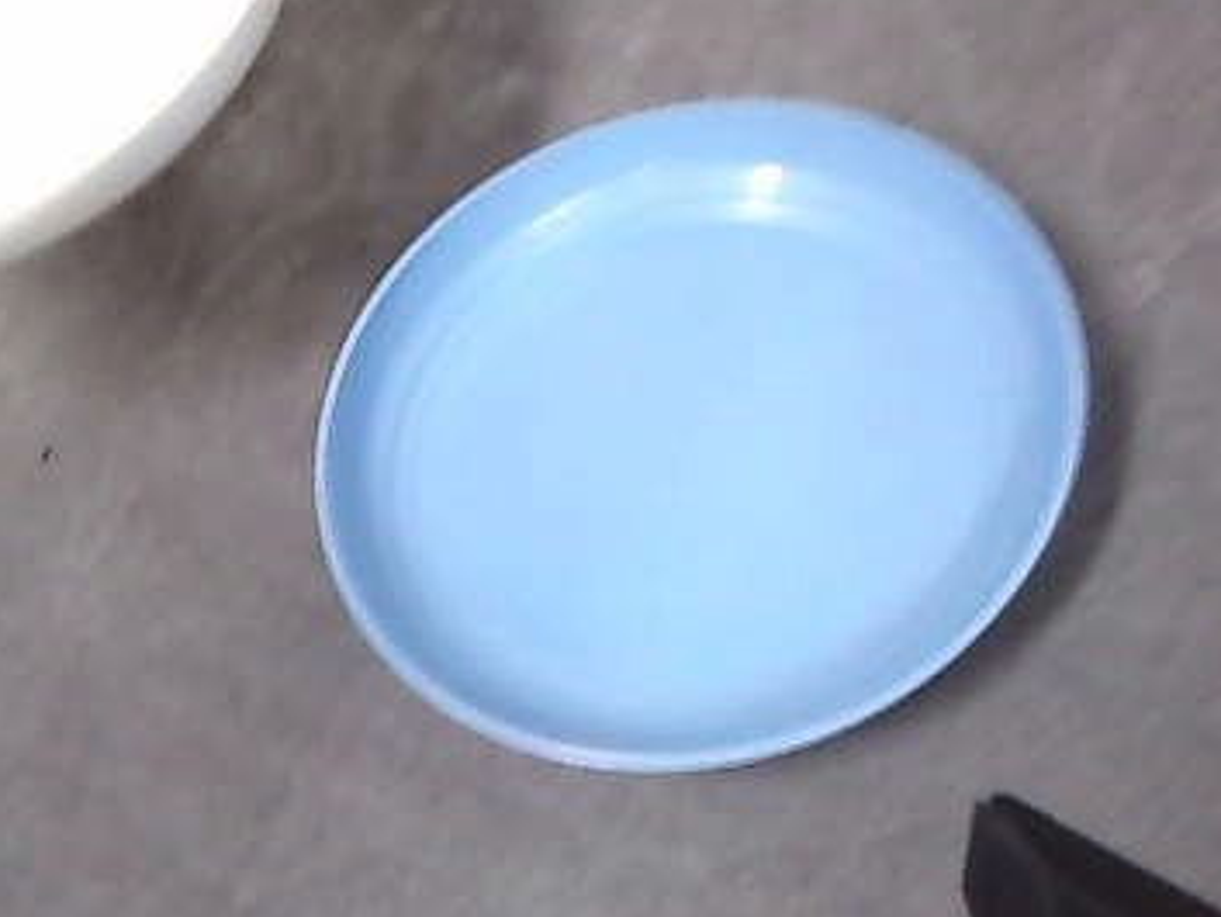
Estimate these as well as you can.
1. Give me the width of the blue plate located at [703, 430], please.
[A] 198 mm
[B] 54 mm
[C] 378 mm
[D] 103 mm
[A]
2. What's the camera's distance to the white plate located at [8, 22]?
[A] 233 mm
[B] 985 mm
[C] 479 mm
[C]
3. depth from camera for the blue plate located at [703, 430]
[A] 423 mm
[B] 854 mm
[A]
